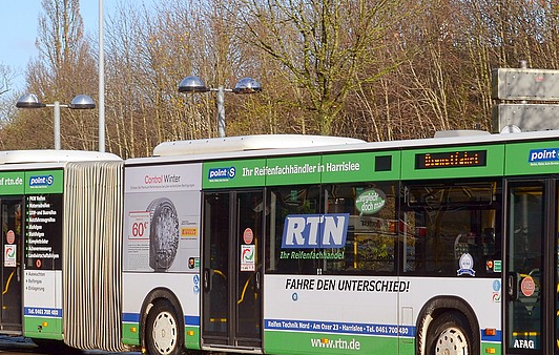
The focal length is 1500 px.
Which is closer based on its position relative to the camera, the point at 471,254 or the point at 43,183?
the point at 471,254

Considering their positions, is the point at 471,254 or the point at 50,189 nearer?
the point at 471,254

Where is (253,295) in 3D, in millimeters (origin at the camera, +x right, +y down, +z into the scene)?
(-345, 1582, 20103)

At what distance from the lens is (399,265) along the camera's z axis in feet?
59.3

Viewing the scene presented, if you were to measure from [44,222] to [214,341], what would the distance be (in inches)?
187

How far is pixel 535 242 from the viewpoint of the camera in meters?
16.4

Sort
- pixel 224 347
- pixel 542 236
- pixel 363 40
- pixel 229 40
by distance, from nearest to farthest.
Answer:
pixel 542 236 → pixel 224 347 → pixel 363 40 → pixel 229 40

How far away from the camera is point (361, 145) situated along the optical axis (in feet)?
62.3

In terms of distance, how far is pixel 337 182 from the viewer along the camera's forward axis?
19.1 meters

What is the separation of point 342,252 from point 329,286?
47 centimetres

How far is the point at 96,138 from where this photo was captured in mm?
48342

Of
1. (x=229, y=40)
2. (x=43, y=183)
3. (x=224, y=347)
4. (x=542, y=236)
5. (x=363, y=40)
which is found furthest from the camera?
(x=229, y=40)

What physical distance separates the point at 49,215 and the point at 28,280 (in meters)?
1.11

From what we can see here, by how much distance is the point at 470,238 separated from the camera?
17.2 meters

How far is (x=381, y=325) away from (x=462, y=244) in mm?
1617

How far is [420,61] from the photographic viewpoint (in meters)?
37.7

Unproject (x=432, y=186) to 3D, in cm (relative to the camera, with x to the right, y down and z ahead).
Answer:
(181, 11, 1784)

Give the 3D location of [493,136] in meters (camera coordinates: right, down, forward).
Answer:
(2.44, -0.47, 17.18)

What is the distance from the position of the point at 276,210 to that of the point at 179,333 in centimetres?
270

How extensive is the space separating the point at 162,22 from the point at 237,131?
791 cm

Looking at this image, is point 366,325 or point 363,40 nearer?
point 366,325

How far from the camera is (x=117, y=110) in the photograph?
47.2m

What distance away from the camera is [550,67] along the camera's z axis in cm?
3346
